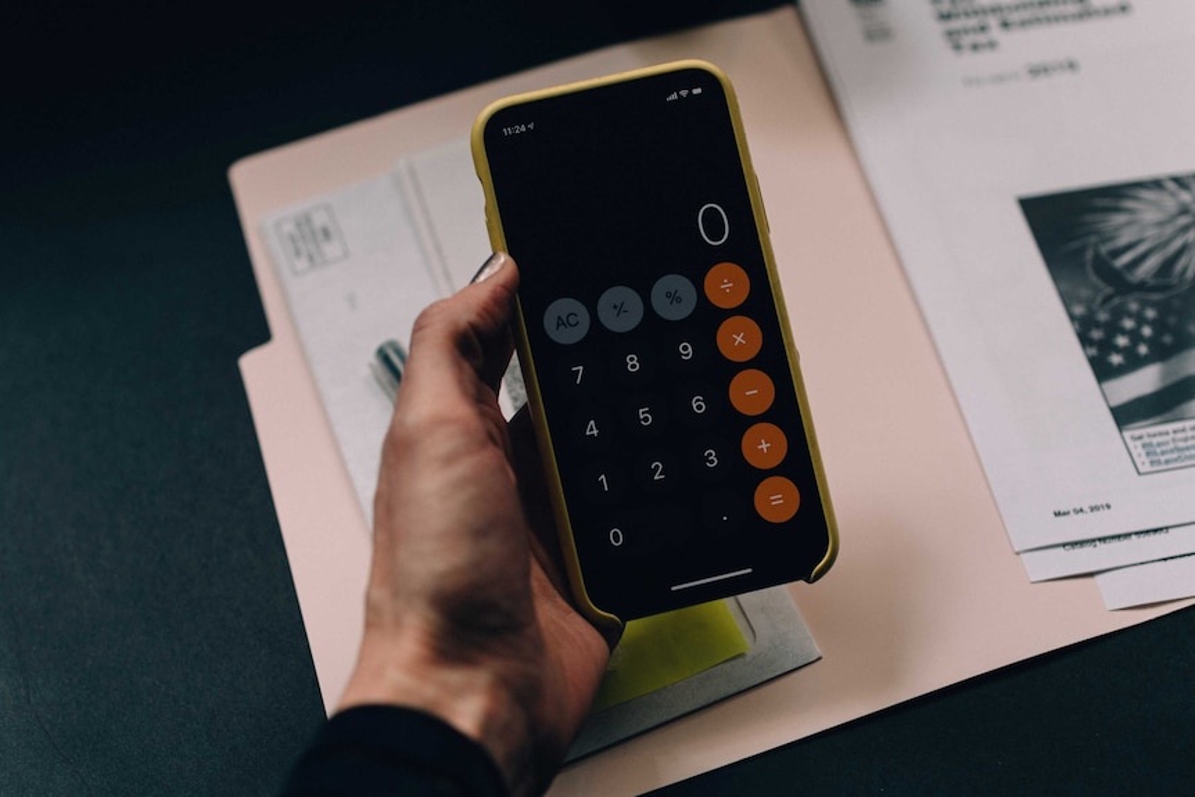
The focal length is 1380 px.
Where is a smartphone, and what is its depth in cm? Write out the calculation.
Pixel: (656, 340)
Edge pixels: (594, 82), (714, 598)
Size in the image = sqrt((714 - 594)^2 + (598 - 82)^2) = 530 px
Real size: about 14.6 cm
Depth = focal length * real size / size in the image = 1380 * 14.6 / 530 = 38.0 cm
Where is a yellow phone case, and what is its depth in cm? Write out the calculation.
Pixel: (530, 359)
Edge pixels: (605, 76), (621, 621)
Size in the image = sqrt((621 - 605)^2 + (621 - 76)^2) = 545 px
Real size: about 14.9 cm
Depth = focal length * real size / size in the image = 1380 * 14.9 / 545 = 37.7 cm
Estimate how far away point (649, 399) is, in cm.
38.0
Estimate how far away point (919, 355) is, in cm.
44.1
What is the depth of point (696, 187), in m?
0.38
